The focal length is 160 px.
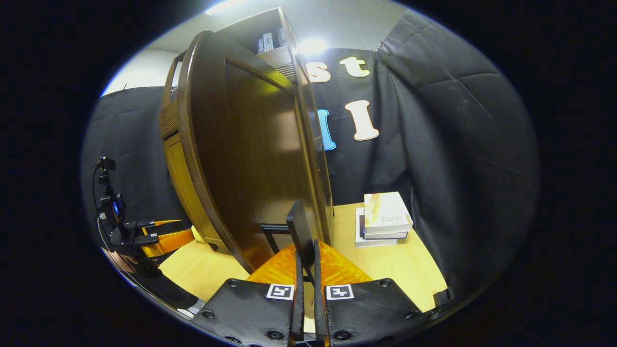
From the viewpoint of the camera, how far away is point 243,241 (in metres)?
0.12

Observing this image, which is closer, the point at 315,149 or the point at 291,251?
the point at 291,251

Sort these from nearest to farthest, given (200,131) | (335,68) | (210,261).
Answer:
(200,131) < (210,261) < (335,68)

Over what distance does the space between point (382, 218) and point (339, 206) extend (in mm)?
407

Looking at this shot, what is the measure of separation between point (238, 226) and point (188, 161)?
7.1 centimetres

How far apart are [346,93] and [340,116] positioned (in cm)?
21.5

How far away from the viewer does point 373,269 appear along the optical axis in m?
0.38

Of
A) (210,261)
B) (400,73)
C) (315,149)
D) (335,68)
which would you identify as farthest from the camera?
(335,68)

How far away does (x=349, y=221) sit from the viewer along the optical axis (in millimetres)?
710

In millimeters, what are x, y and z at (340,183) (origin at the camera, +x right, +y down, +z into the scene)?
(223, 53, 1090)

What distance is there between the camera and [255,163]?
0.15m

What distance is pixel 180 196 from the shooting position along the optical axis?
45.6 cm

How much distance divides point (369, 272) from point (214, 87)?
57.3 centimetres

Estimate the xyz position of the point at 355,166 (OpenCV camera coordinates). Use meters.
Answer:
(0.320, -0.089, 1.036)

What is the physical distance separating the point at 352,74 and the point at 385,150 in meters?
0.71

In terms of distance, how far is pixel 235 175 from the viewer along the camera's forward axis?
11.8 centimetres

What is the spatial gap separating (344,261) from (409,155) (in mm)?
1015

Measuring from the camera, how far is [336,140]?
1010 mm

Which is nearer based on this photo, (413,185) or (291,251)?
(291,251)

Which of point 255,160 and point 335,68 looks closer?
point 255,160

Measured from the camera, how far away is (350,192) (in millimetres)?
1097

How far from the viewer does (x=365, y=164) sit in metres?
1.02

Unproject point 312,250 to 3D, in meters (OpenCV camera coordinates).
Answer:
(0.003, 0.077, 0.127)
